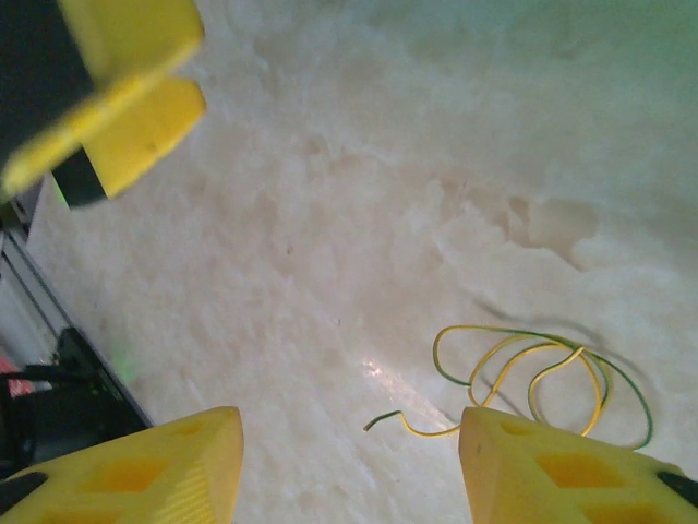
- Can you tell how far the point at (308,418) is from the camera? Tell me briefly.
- Somewhere near 0.266 m.
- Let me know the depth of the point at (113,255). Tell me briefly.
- 0.402 m or so.
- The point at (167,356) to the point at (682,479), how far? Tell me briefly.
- Close to 0.351 m.
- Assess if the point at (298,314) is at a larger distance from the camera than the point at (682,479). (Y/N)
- Y
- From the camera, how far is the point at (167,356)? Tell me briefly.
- About 0.349 m from the camera.
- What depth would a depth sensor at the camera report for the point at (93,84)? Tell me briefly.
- Roughly 0.084 m from the viewpoint.
